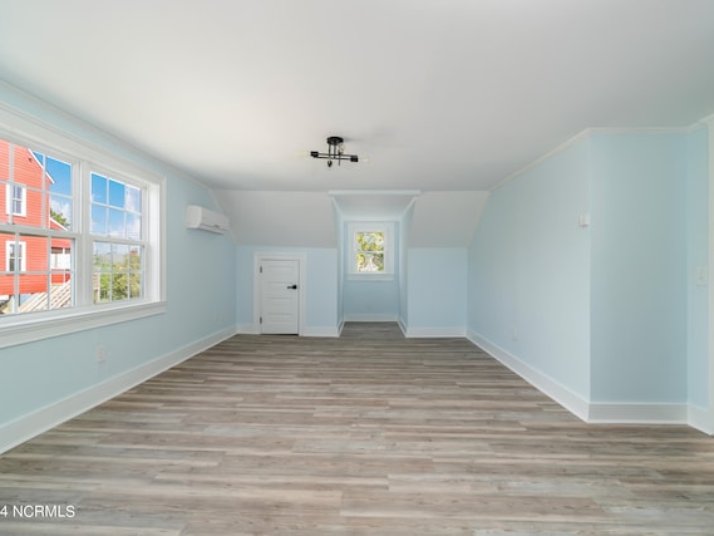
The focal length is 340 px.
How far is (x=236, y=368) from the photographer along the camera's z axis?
4150mm

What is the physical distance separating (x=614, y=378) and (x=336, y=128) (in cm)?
309

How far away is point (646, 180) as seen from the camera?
2722mm

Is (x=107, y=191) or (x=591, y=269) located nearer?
(x=591, y=269)

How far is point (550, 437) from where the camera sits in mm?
2467

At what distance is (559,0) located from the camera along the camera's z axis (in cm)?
142

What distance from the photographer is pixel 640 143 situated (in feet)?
8.93

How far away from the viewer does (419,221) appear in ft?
18.1

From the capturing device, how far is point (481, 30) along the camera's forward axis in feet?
5.29

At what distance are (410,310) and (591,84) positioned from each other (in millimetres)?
4454

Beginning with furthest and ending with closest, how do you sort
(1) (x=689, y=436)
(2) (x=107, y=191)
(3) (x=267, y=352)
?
(3) (x=267, y=352) > (2) (x=107, y=191) > (1) (x=689, y=436)

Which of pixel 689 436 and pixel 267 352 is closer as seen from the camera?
pixel 689 436

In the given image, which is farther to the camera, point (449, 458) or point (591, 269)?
point (591, 269)

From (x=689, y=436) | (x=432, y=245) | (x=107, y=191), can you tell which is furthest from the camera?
(x=432, y=245)

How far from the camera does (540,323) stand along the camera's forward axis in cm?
350

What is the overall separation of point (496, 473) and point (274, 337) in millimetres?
4585

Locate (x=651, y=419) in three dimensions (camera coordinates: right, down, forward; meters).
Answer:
(2.42, 1.25, 2.70)

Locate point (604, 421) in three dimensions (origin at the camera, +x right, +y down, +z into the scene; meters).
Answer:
(2.03, 1.26, 2.71)

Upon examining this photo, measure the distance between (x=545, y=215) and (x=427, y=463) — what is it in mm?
2667

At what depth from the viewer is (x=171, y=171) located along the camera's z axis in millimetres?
4144

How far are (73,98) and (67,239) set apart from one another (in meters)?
1.14

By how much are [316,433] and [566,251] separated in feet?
8.76

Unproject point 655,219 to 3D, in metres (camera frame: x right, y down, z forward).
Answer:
(2.46, -0.40, 2.71)
